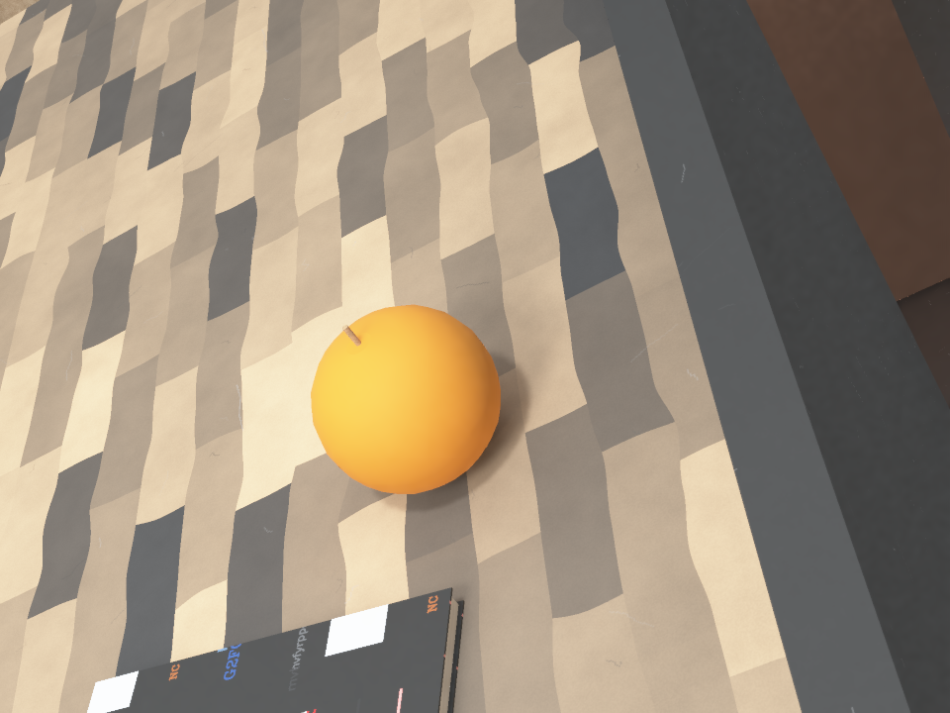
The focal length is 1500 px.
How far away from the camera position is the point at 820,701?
294 millimetres

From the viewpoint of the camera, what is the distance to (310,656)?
590 millimetres

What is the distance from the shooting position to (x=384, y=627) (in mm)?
579

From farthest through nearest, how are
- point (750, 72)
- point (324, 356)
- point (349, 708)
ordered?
point (750, 72)
point (324, 356)
point (349, 708)

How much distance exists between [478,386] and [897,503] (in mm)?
188

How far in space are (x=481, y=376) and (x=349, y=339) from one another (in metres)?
0.055

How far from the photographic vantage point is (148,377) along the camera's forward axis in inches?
31.84

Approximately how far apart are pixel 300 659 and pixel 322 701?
0.087 feet

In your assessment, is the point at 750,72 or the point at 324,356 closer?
the point at 324,356

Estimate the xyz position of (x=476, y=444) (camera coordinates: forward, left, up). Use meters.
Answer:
(0.601, -0.001, -0.035)

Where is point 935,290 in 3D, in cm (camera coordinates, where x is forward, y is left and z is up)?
(186.9, -57.3, 8.2)

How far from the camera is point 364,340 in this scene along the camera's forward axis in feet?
1.965

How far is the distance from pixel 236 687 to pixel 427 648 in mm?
90

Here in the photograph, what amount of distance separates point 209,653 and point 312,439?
119 mm

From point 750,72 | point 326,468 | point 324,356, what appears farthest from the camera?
point 750,72

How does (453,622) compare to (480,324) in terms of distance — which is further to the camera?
(480,324)

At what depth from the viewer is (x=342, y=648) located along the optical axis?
58.3 cm

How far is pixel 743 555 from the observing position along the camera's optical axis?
527 millimetres

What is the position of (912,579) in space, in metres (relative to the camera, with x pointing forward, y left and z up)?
(0.403, -0.118, -0.060)

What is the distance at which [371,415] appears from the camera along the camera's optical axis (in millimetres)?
585

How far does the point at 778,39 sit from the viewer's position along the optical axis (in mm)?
1625

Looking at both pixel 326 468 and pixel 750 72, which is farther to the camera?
pixel 750 72

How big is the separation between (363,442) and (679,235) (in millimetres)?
216
